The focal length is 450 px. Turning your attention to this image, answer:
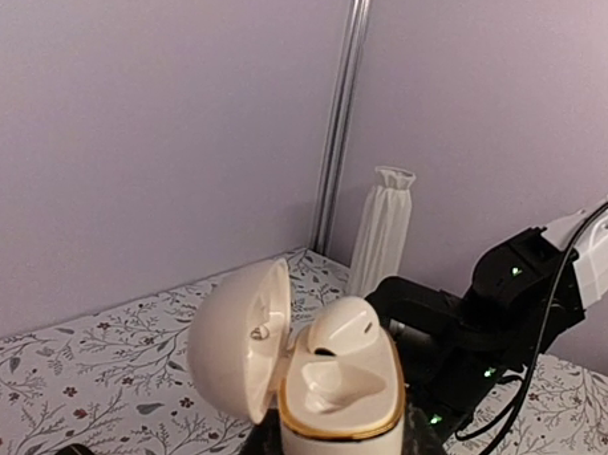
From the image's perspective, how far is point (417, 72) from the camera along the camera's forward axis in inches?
31.80

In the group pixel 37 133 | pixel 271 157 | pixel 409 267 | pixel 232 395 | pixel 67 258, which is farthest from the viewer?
pixel 409 267

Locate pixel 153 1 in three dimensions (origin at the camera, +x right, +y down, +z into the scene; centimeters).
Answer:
(-20.8, -29.8, 53.4)

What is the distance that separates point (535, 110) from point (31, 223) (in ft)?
2.585

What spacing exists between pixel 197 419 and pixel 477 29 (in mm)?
756

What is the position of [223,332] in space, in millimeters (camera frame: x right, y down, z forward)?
(-14, 18, 76)

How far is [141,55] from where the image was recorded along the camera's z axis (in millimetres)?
554

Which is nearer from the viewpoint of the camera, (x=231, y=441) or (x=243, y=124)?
(x=231, y=441)

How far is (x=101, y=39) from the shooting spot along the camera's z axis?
501 mm

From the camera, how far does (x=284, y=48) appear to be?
0.752 meters

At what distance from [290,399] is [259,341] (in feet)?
0.039

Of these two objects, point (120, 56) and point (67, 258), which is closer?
point (120, 56)

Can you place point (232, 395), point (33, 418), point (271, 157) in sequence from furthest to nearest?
point (271, 157) → point (33, 418) → point (232, 395)

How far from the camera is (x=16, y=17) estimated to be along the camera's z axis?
0.407 m

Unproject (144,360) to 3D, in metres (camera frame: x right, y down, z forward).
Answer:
(-0.211, 0.175, 0.555)

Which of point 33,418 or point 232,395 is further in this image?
point 33,418

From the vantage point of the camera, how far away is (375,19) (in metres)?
0.842

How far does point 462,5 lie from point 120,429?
0.842 meters

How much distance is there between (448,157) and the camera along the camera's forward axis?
0.804m

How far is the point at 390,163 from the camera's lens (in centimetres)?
88.3

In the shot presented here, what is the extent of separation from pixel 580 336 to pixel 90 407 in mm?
774

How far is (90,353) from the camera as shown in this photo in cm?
54.2
